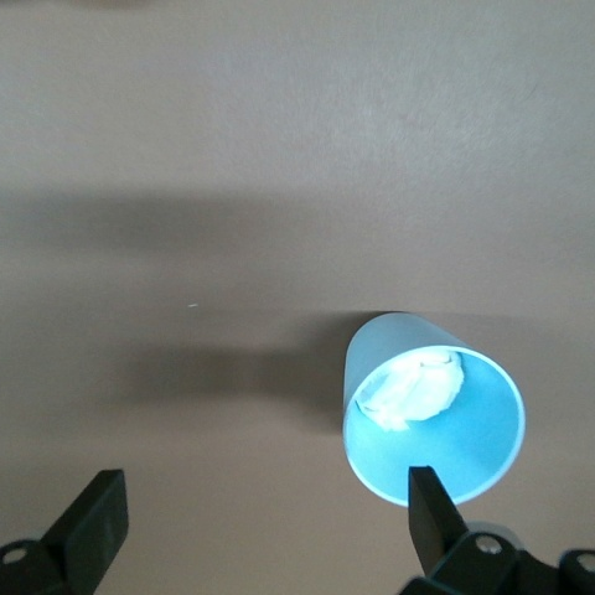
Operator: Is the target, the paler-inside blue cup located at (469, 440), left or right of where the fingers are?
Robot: Right for the paler-inside blue cup located at (469, 440).
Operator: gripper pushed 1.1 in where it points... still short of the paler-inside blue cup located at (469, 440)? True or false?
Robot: True.
